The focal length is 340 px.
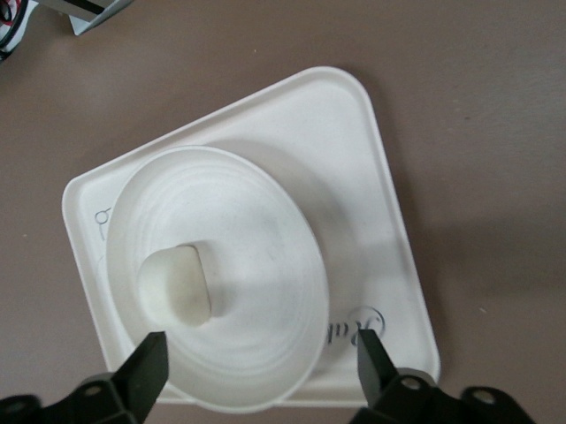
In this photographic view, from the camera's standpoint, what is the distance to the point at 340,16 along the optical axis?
20.6 cm

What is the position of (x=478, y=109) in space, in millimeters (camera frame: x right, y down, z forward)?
(104, -56, 184)

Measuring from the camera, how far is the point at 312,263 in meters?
0.24

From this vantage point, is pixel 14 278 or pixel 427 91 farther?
pixel 14 278

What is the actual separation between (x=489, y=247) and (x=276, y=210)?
13.3 centimetres

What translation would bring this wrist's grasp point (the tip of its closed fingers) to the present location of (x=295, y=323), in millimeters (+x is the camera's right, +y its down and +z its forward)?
(18, 21, 85)

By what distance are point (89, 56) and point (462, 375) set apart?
38.2cm

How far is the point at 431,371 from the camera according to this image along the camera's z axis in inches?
8.41

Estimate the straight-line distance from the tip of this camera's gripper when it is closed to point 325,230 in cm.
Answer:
9.0

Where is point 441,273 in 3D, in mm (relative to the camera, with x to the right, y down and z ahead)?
(94, 36, 205)

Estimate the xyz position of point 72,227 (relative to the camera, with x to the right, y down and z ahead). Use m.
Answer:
(-0.208, 0.014, 0.332)

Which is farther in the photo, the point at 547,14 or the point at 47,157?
the point at 47,157

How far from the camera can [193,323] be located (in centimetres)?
27.0

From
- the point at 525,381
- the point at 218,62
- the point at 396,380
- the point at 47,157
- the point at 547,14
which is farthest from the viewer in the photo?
the point at 47,157

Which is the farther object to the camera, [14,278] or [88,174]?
[14,278]

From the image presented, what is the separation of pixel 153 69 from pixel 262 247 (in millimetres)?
168

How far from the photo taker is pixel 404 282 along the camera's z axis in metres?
0.21

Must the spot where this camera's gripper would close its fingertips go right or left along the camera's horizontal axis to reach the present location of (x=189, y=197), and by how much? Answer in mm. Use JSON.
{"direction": "left", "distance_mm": 65}

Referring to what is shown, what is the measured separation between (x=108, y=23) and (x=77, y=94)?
72 millimetres

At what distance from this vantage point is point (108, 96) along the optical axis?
0.30 metres

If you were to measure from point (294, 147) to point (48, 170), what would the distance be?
10.99 inches

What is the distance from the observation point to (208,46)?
24.8 centimetres

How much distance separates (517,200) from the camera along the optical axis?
18.2 cm

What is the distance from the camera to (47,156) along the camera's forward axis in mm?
347

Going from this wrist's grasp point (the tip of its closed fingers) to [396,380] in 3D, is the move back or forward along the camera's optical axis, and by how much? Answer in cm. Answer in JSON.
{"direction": "back", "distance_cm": 5.5}

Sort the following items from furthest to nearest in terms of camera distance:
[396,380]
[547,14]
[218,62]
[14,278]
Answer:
[14,278] > [218,62] > [547,14] > [396,380]

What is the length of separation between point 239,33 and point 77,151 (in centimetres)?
20.2
